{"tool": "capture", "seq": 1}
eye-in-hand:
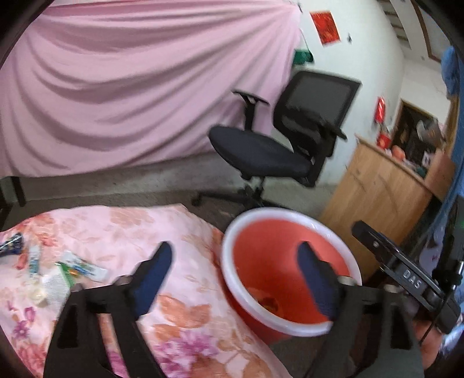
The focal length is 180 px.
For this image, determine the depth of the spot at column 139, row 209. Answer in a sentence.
The depth is 27.7cm.
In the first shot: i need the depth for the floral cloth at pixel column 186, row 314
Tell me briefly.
15.3cm or so.
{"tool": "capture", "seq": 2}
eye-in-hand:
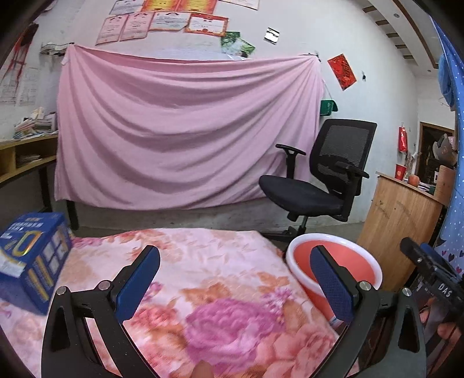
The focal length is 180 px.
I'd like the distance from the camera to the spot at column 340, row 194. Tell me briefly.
Looks like 97.5cm.
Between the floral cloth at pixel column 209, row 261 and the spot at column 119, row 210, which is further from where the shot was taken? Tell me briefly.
the spot at column 119, row 210
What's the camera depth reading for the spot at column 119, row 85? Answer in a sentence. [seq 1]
I'd say 58.7cm.
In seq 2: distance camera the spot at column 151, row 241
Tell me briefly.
About 34.1cm from the camera.
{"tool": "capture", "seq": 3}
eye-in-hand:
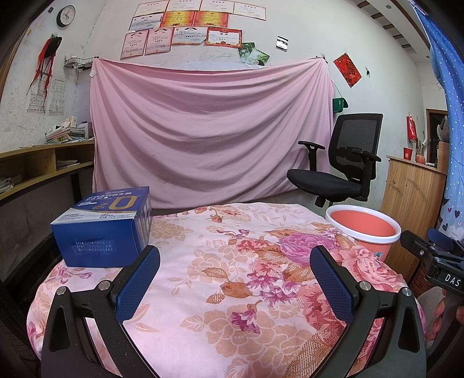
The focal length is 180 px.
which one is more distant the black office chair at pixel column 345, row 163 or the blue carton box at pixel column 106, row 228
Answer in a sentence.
That's the black office chair.
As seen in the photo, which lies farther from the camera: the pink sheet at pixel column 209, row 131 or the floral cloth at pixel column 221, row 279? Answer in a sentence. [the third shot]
The pink sheet is the more distant one.
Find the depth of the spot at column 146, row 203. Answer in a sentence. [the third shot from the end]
The spot at column 146, row 203 sits about 100.2cm away.
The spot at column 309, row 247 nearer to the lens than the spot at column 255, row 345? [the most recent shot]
No.
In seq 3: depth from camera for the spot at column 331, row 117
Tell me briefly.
119.7cm from the camera.
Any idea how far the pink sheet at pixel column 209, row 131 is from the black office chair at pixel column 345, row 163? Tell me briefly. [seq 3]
approx 97.3cm
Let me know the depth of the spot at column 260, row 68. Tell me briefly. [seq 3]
Around 104.1cm.
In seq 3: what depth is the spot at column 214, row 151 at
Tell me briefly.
Depth: 115.3cm.
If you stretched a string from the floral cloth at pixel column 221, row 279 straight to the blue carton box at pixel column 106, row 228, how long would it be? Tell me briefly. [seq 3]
About 15.8cm, straight-line.
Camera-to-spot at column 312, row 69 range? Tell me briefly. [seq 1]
Somewhere near 99.7cm.
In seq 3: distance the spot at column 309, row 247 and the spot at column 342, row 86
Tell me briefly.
172.0cm
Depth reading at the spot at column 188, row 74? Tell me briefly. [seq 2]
About 84.8cm.
